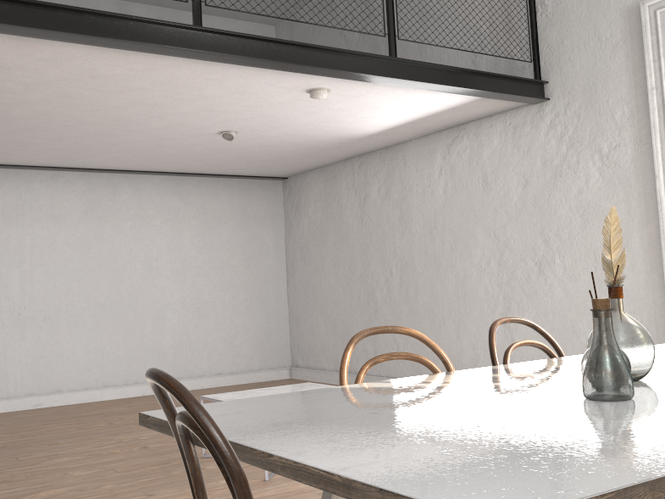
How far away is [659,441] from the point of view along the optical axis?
3.89 feet

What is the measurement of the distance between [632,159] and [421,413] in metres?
4.41

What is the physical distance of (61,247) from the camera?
778cm

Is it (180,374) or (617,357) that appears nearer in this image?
(617,357)

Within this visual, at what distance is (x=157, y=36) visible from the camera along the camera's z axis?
4.17 metres

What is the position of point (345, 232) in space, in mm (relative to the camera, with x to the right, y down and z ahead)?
(138, -187, 8278)

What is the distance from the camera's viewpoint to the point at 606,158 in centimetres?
556

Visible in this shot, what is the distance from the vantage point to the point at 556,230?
5943 millimetres

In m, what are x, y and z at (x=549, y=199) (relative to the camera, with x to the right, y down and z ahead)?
(1.70, -0.40, 5.99)

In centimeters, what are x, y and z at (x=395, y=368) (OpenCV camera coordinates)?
(63, 119, 760)

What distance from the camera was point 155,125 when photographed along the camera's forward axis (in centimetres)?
610

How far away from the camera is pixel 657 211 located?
5.24 m

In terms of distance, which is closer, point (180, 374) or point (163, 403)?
point (163, 403)

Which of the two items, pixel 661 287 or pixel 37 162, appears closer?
pixel 661 287

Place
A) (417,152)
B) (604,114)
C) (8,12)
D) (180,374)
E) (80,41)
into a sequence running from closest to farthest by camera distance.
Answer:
(8,12), (80,41), (604,114), (417,152), (180,374)

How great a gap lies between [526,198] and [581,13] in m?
1.47

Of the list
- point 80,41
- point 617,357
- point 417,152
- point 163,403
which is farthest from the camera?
point 417,152

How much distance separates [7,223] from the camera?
7.49 metres

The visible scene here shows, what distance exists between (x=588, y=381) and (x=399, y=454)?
0.62 metres

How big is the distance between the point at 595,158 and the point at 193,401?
505cm

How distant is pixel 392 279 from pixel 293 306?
1957 millimetres

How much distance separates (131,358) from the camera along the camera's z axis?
8127mm

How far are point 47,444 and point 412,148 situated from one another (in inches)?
165
